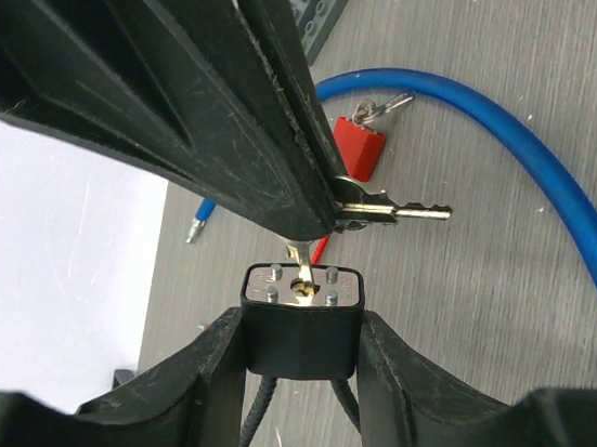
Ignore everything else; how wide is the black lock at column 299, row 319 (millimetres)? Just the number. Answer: 32
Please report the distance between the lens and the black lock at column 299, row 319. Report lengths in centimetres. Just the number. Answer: 12.4
